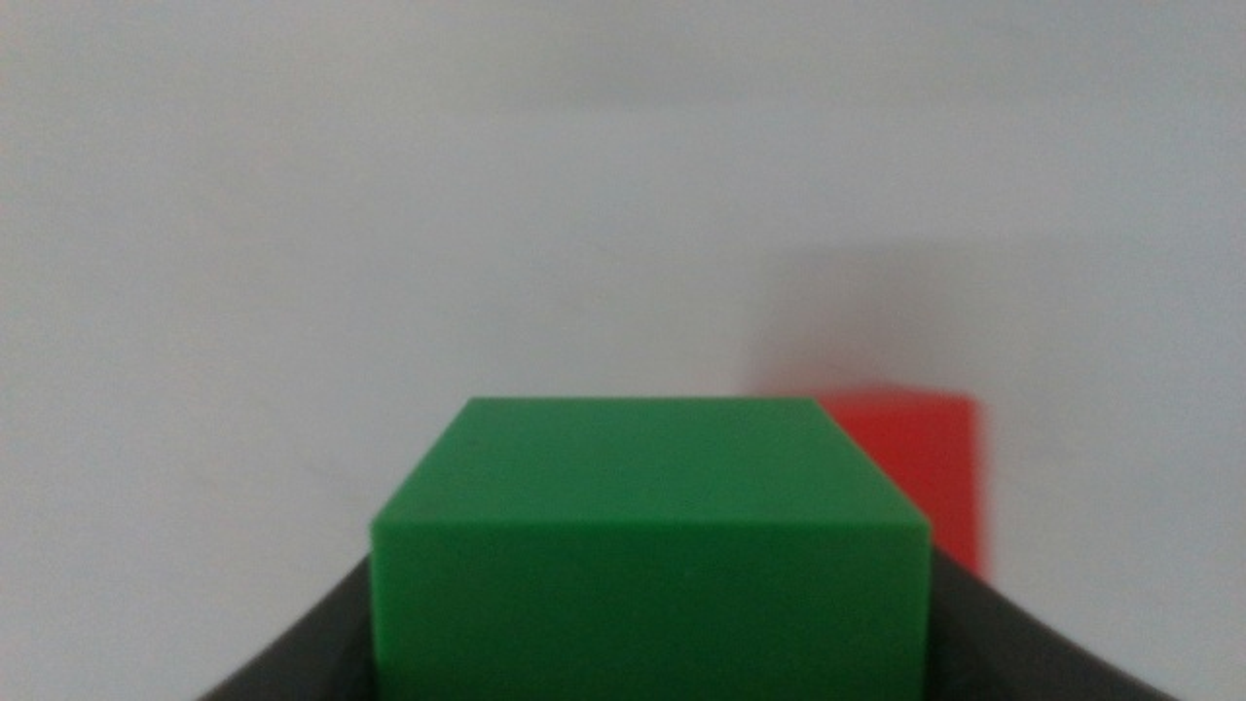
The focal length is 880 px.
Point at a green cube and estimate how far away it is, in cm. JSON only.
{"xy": [643, 548], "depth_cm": 8.8}
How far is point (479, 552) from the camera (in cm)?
8.7
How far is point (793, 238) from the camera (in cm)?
26.9
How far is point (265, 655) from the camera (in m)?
0.083
